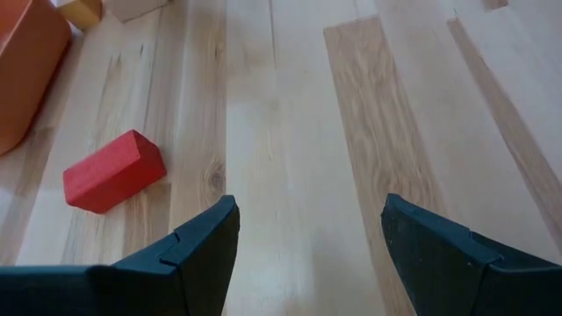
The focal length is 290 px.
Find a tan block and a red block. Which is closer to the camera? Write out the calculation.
Tan block: at (75, 13), depth ≈ 31.9 cm
Red block: at (118, 171), depth ≈ 19.5 cm
Depths: 19.5 < 31.9
Closer to the camera: red block
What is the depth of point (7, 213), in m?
0.24
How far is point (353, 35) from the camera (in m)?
0.23
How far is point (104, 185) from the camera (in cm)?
19.7
